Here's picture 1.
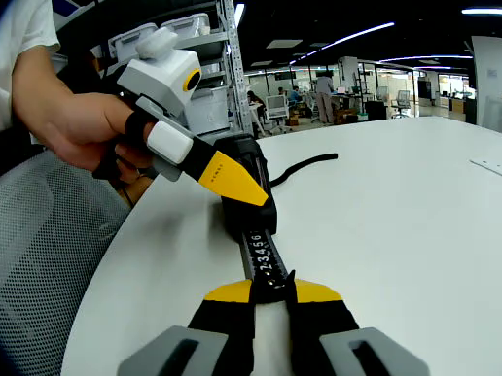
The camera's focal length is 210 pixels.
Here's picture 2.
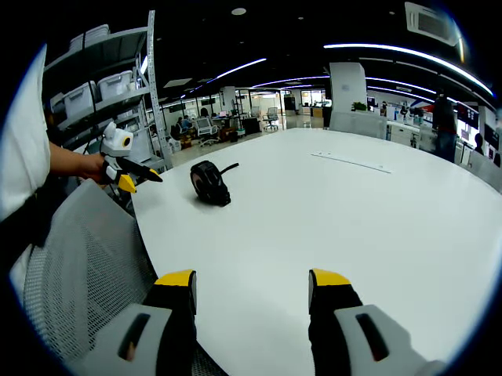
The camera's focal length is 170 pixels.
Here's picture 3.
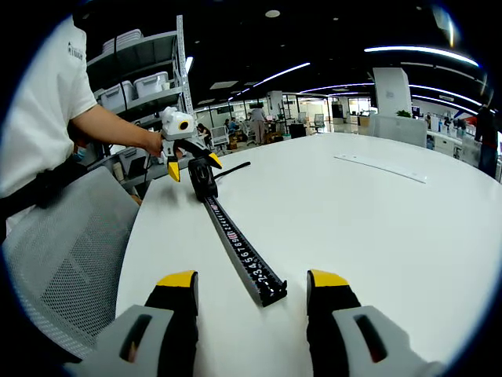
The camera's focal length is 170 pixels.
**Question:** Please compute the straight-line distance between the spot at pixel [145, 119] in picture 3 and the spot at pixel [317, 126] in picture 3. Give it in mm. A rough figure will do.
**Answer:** 5197

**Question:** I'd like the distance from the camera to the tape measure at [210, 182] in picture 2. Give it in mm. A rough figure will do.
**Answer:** 326

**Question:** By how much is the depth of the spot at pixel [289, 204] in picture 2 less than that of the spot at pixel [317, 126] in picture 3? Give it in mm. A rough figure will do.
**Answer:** 4835

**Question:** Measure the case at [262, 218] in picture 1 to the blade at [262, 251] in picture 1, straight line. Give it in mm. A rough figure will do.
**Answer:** 31

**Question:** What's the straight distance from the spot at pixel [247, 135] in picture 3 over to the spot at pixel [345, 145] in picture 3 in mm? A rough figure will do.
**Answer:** 5030

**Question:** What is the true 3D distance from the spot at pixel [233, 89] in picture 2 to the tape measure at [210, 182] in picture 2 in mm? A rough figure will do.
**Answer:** 6105

